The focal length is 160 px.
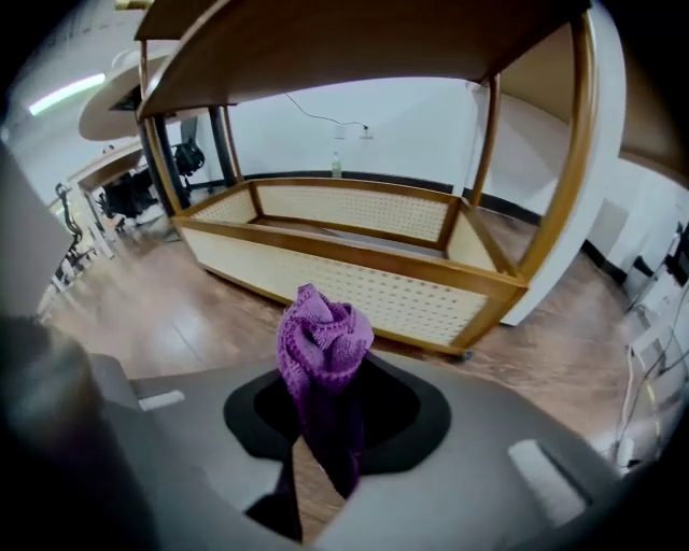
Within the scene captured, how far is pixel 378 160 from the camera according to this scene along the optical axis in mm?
905

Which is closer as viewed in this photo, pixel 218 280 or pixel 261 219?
pixel 218 280

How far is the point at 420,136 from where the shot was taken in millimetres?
698

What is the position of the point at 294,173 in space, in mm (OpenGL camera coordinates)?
(-431, 837, -1224)

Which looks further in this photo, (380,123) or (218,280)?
(380,123)

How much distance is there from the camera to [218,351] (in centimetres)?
20.4

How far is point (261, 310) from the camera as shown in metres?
0.259

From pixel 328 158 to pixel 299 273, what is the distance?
3.870ft

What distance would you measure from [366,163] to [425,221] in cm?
86.0

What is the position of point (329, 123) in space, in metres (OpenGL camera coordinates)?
(-0.102, 0.997, -0.858)

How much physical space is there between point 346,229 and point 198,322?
39.6 centimetres

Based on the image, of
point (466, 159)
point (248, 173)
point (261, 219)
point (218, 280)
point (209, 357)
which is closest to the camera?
point (209, 357)

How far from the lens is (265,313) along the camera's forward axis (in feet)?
0.838

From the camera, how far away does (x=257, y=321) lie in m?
0.244

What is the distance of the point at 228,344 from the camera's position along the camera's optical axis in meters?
0.213

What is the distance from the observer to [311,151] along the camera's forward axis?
3.425 feet

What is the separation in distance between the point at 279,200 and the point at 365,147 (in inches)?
30.90
